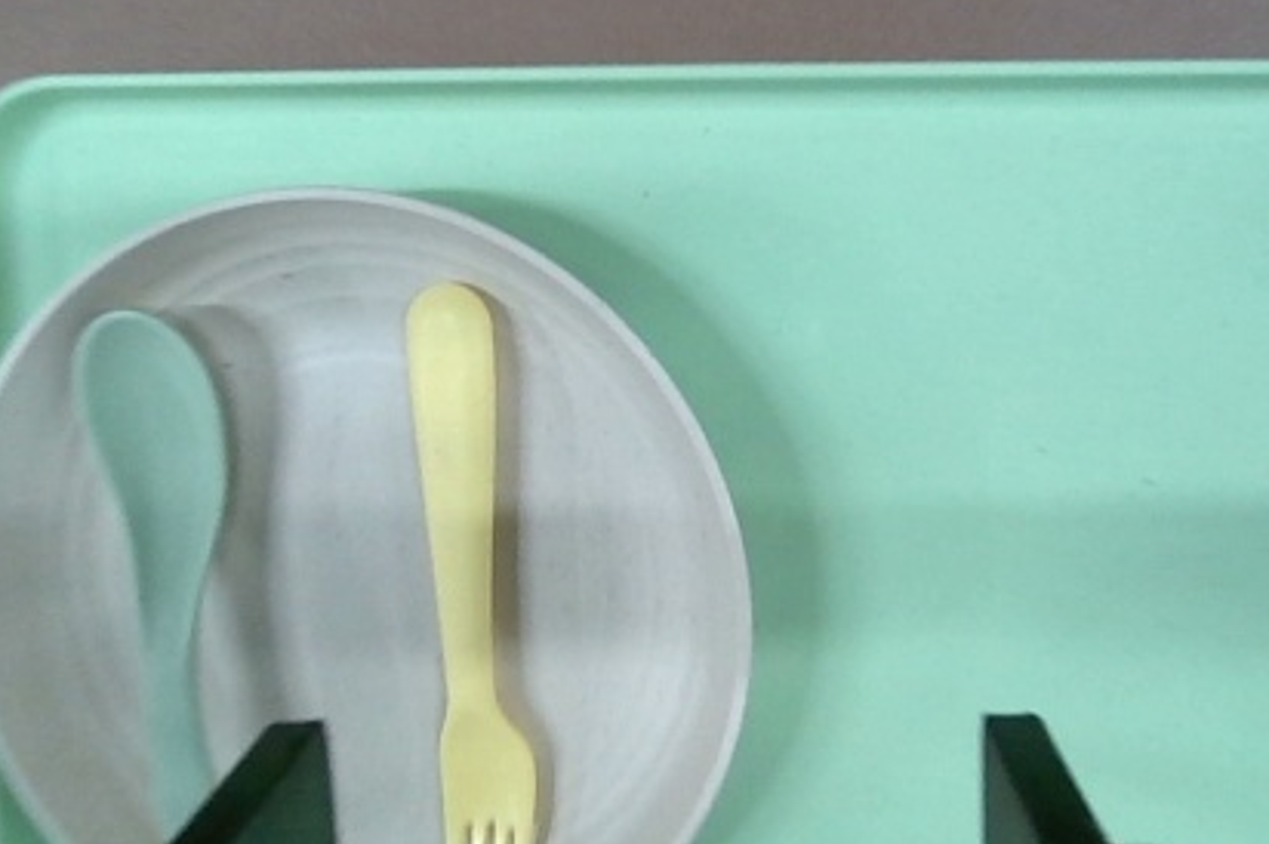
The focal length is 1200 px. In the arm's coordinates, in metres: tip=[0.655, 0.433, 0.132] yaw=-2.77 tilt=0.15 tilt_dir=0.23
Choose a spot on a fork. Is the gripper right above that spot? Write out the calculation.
Fork: pixel (454, 352)
Where the gripper would land: (767, 508)
Offset right in the picture ≈ -0.074 m
Offset up in the picture ≈ 0.039 m
Picture right, in the arm's axes = (cos(yaw), sin(yaw)) = (cos(-2.77), sin(-2.77)) = (-0.932, -0.363)
Picture up, in the arm's axes = (-sin(yaw), cos(yaw)) = (0.363, -0.932)
Move = offset right · picture right + offset up · picture up = -0.074 · (-0.932, -0.363) + 0.039 · (0.363, -0.932) = (0.083, -0.009) m
Target = tip + move = (0.655, 0.433) + (0.083, -0.009) = (0.738, 0.424) m
Length of the move = √(0.083² + (-0.009)²) = 0.083 m
Lined up (within 0.02 m)? 0.083 ≥ 0.02, so no
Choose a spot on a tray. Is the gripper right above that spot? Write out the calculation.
Tray: pixel (1116, 386)
Where the gripper would land: (767, 508)
Offset right in the picture ≈ 0.081 m
Offset up in the picture ≈ 0.030 m
Picture right, in the arm's axes = (cos(yaw), sin(yaw)) = (cos(-2.77), sin(-2.77)) = (-0.932, -0.363)
Picture up, in the arm's axes = (-sin(yaw), cos(yaw)) = (0.363, -0.932)
Move = offset right · picture right + offset up · picture up = 0.081 · (-0.932, -0.363) + 0.030 · (0.363, -0.932) = (-0.065, -0.057) m
Target = tip + move = (0.655, 0.433) + (-0.065, -0.057) = (0.590, 0.376) m
Length of the move = √((-0.065)² + (-0.057)²) = 0.086 m
Lined up (within 0.02 m)? 0.086 ≥ 0.02, so no
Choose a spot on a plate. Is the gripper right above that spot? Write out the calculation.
Plate: pixel (623, 648)
Where the gripper would land: (767, 508)
Offset right in the picture ≈ -0.036 m
Offset up in the picture ≈ -0.035 m
Picture right, in the arm's axes = (cos(yaw), sin(yaw)) = (cos(-2.77), sin(-2.77)) = (-0.932, -0.363)
Picture up, in the arm's axes = (-sin(yaw), cos(yaw)) = (0.363, -0.932)
Move = offset right · picture right + offset up · picture up = -0.036 · (-0.932, -0.363) + (-0.035) · (0.363, -0.932) = (0.021, 0.046) m
Target = tip + move = (0.655, 0.433) + (0.021, 0.046) = (0.676, 0.479) m
Length of the move = √(0.021² + 0.046²) = 0.051 m
Lined up (within 0.02 m)? 0.051 ≥ 0.02, so no
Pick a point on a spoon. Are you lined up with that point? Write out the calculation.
Spoon: pixel (152, 408)
Where the gripper would land: (767, 508)
Offset right in the picture ≈ -0.149 m
Offset up in the picture ≈ 0.026 m
Picture right, in the arm's axes = (cos(yaw), sin(yaw)) = (cos(-2.77), sin(-2.77)) = (-0.932, -0.363)
Picture up, in the arm's axes = (-sin(yaw), cos(yaw)) = (0.363, -0.932)
Move = offset right · picture right + offset up · picture up = -0.149 · (-0.932, -0.363) + 0.026 · (0.363, -0.932) = (0.148, 0.030) m
Target = tip + move = (0.655, 0.433) + (0.148, 0.030) = (0.803, 0.463) m
Length of the move = √(0.148² + 0.030²) = 0.151 m
Lined up (within 0.02 m)? 0.151 ≥ 0.02, so no
